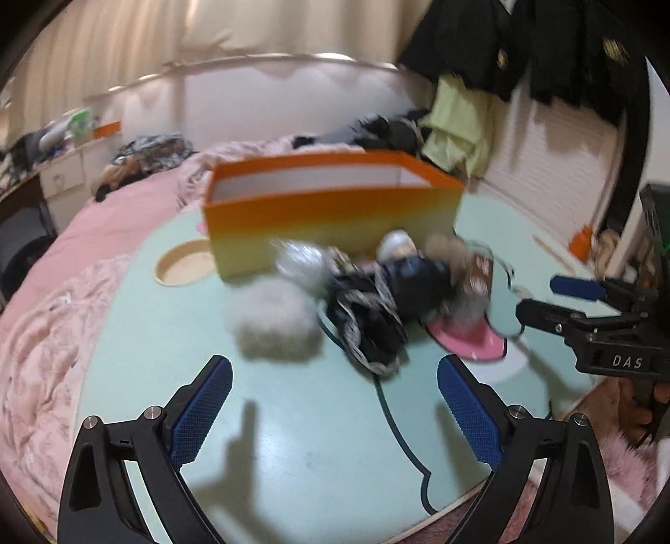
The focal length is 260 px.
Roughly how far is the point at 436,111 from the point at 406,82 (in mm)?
449

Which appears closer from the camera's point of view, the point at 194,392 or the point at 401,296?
the point at 194,392

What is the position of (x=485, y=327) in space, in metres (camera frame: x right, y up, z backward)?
(0.117, -0.034, -0.173)

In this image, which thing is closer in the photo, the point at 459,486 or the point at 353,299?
the point at 459,486

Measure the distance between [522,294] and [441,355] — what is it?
0.426 ft

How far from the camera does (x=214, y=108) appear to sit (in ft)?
3.358

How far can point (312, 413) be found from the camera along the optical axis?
0.409ft

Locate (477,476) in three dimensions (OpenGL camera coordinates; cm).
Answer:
(7.5, -10.0, -9.1)

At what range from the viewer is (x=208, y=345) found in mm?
153

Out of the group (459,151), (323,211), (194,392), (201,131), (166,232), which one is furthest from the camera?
(201,131)

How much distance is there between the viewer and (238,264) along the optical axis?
0.196 metres

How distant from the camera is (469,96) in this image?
29.98 inches

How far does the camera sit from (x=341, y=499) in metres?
0.088

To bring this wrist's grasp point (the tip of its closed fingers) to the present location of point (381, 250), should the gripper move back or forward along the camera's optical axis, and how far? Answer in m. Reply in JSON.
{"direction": "forward", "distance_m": 0.076}

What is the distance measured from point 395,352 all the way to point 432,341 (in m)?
0.045

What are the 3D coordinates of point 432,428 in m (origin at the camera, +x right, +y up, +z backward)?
(0.053, -0.078, -0.116)

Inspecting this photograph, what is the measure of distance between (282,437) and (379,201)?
18.1cm

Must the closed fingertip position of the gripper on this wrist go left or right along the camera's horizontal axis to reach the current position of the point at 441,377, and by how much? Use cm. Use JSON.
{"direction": "right", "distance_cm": 4.9}

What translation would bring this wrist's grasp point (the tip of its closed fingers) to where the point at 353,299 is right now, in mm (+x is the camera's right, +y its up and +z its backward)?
(11, 26, -19)

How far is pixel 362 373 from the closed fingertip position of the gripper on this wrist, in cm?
2.8

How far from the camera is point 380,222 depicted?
0.703 feet

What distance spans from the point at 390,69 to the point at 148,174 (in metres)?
1.435

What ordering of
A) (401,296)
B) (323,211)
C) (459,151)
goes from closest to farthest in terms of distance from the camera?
(401,296) < (323,211) < (459,151)

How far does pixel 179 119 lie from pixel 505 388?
1.606m

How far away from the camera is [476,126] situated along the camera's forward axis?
81.6 cm

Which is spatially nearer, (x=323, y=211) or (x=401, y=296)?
(x=401, y=296)

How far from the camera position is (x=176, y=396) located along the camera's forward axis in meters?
0.072
